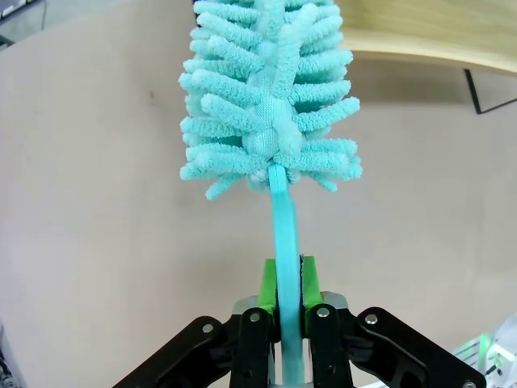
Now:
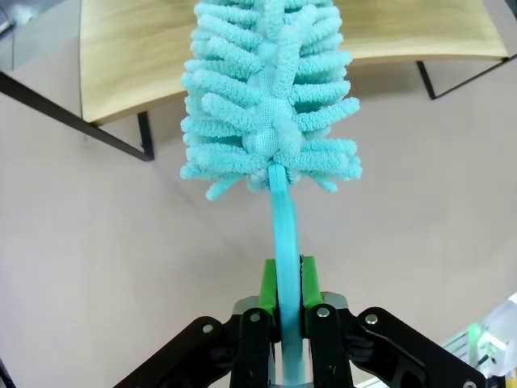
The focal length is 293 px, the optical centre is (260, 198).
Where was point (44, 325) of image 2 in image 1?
[68, 294]
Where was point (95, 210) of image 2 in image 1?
[153, 172]
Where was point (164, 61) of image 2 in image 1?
hidden
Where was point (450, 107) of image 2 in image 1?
[491, 121]
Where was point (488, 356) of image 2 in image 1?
[495, 367]
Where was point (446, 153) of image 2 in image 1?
[486, 162]
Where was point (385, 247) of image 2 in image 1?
[432, 241]
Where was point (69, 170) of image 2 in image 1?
[127, 127]
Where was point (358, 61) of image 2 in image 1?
[451, 61]
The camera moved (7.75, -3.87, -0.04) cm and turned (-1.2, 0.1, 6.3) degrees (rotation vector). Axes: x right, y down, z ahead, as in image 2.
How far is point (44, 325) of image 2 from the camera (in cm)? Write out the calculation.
Same point in image 1: (68, 294)
Lens distortion: too large to triangulate
Estimated depth: about 31.6 cm
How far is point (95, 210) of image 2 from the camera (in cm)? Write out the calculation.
Same point in image 1: (153, 172)
Lens distortion: too large to triangulate
Estimated depth: about 32.7 cm
